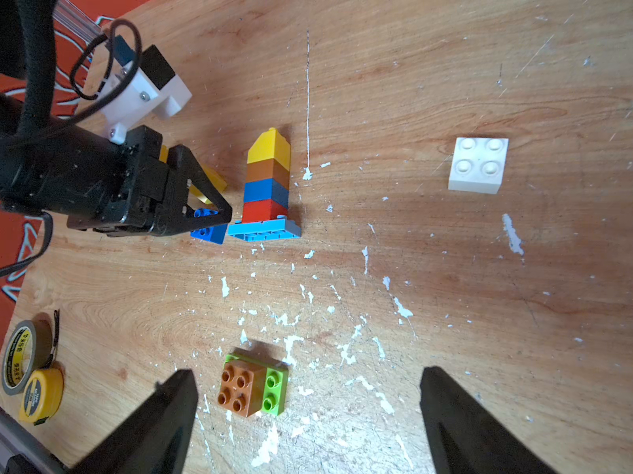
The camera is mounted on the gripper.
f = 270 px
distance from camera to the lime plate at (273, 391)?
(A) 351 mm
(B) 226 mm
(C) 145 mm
(B) 226 mm
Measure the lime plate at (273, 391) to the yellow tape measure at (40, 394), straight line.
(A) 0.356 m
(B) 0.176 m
(A) 0.356 m
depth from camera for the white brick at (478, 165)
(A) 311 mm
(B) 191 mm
(B) 191 mm
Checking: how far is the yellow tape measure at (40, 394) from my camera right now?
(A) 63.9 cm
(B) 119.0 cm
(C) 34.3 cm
(C) 34.3 cm
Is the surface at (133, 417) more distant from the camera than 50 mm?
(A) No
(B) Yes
(B) Yes
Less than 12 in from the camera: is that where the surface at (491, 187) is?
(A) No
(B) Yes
(B) Yes
